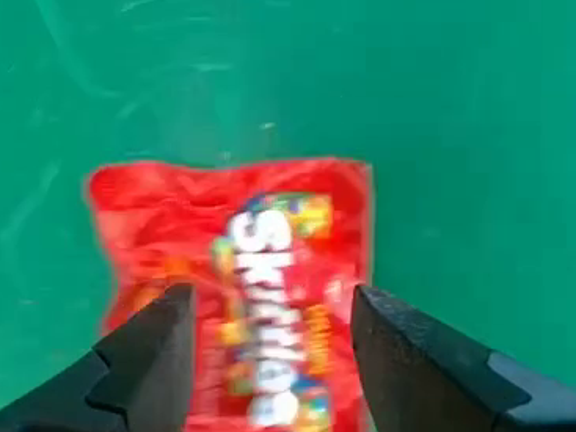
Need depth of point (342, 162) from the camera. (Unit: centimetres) It's about 13 centimetres away.
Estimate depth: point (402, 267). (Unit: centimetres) The camera is 14 centimetres from point (402, 267).
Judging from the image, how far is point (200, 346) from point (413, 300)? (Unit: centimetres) That's roughly 6 centimetres.
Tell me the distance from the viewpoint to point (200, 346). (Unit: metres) That's 0.13 metres.
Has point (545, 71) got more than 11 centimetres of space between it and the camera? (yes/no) Yes
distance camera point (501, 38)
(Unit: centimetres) I'd say 14 centimetres.
